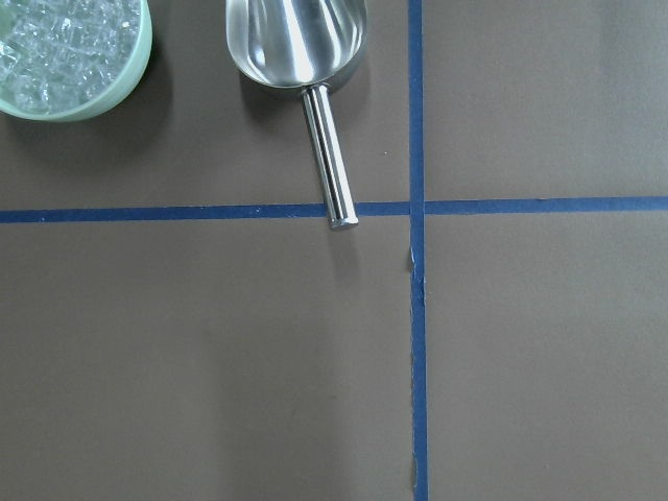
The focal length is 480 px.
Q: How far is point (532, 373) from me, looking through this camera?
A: It's 34.4 centimeters away.
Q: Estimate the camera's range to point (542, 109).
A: Its depth is about 34.7 centimeters.
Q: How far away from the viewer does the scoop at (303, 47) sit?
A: Its depth is about 33.4 centimeters.
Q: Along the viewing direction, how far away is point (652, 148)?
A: Close to 34.1 centimeters.
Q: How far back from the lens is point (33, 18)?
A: Approximately 34.0 centimeters.
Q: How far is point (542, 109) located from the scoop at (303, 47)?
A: I'd say 17.6 centimeters.
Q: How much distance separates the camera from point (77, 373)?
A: About 36.8 centimeters.
